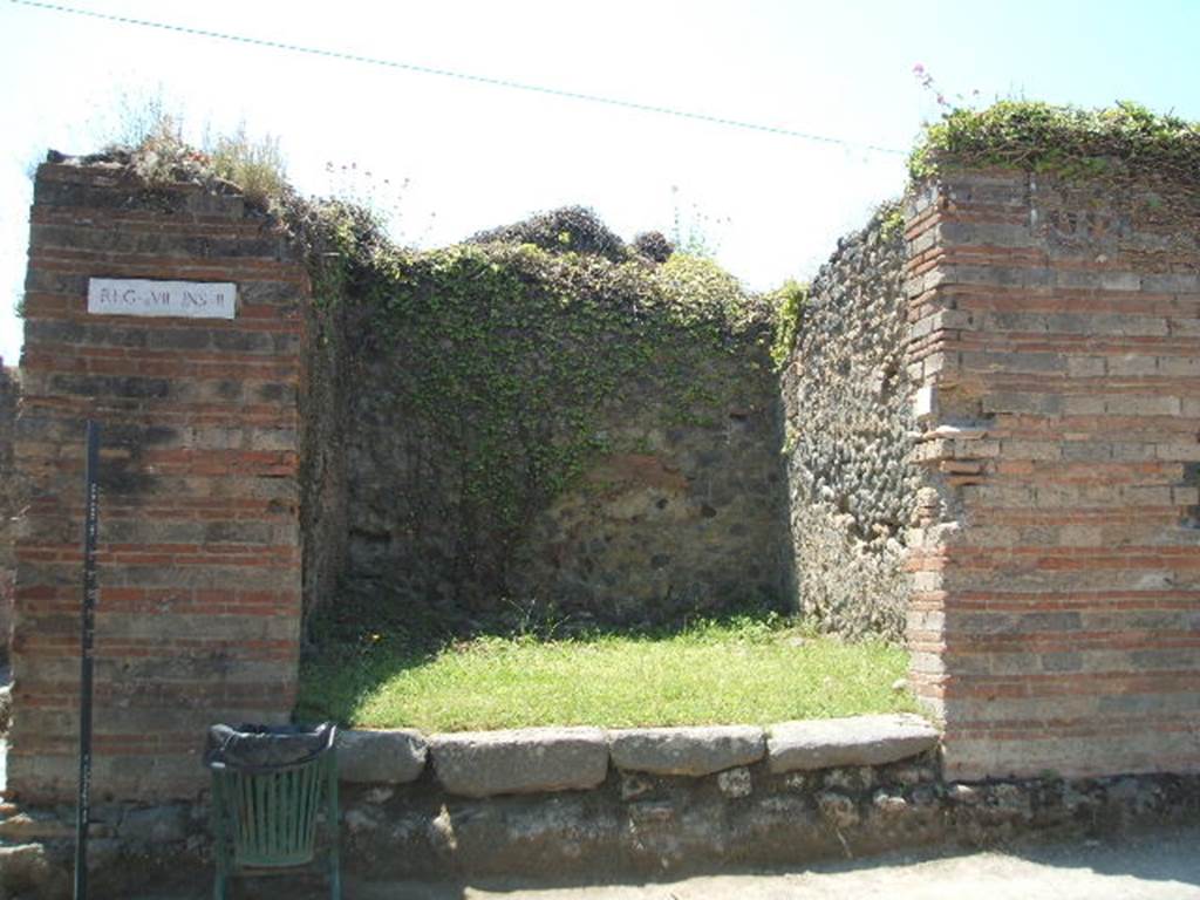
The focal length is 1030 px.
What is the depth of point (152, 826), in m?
4.961
